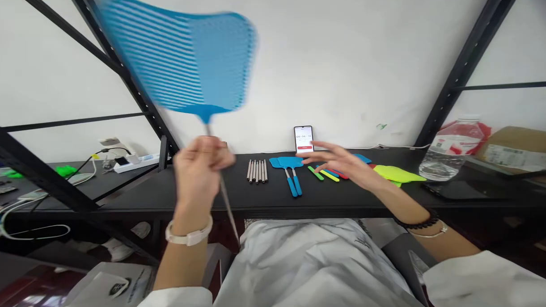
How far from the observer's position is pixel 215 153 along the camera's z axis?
0.595 feet

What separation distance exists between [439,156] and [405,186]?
14.6 cm

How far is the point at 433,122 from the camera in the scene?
55.8 cm

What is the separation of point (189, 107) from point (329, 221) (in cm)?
55.2

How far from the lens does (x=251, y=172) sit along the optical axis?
1.683 ft

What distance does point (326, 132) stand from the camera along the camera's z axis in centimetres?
64.4

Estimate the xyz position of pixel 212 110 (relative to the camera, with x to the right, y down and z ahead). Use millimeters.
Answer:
(-65, -61, 153)

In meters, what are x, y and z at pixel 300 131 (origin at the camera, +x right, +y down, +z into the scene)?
(0.119, -0.126, 0.616)

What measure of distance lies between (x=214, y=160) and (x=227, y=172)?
374 millimetres

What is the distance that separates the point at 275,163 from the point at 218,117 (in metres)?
0.385

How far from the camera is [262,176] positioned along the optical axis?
1.576 feet

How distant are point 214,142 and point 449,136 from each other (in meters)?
0.522

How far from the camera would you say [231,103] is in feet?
0.492

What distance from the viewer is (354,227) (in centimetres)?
43.7

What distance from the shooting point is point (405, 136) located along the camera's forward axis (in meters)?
0.620

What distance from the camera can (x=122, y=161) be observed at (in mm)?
650

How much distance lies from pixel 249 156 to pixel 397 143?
0.685 metres

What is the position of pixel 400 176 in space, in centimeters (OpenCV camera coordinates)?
(37.3, 8.7, 41.0)
